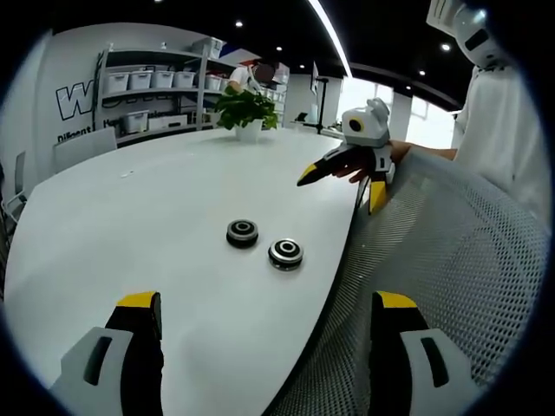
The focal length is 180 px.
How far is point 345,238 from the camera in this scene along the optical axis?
0.927ft

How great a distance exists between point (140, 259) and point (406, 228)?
345 millimetres

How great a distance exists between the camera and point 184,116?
211.8 cm

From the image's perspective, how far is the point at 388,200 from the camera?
10.64 inches

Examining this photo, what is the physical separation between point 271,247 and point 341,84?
5.52 m

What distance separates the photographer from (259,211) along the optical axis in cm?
32.7

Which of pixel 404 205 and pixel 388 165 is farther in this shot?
pixel 388 165

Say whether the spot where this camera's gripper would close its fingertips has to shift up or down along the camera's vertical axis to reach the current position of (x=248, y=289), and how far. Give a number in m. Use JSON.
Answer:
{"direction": "down", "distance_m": 0.027}

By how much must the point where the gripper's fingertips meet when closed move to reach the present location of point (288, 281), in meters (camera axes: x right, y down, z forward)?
(0.011, 0.022, 0.087)

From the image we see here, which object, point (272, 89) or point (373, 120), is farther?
point (272, 89)

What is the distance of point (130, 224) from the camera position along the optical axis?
0.811 feet

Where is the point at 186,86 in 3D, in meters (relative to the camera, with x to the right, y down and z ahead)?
(-1.117, -1.564, 1.708)

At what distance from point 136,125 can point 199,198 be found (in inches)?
85.03

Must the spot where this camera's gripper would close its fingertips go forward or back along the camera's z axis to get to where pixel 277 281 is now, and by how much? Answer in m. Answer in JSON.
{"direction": "forward", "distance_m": 0.085}

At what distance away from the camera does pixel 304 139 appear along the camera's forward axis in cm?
124.8

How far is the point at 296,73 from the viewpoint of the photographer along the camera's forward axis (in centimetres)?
418.7

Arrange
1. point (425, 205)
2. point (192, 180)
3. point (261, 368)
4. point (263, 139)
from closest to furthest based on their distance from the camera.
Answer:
point (261, 368), point (425, 205), point (192, 180), point (263, 139)

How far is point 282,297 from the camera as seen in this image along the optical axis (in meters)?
0.18

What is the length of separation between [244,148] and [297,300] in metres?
0.71

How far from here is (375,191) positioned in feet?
0.86

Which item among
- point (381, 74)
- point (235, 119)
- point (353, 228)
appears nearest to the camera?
point (353, 228)

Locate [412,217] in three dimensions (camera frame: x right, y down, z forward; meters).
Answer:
(0.174, 0.007, 0.187)

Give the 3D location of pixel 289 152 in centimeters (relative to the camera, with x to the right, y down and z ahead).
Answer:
(6.1, -26.2, 78.3)

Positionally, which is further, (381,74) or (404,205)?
(381,74)

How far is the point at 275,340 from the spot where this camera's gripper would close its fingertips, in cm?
6.3

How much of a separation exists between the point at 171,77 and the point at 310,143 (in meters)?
1.91

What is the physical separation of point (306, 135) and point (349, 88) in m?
4.16
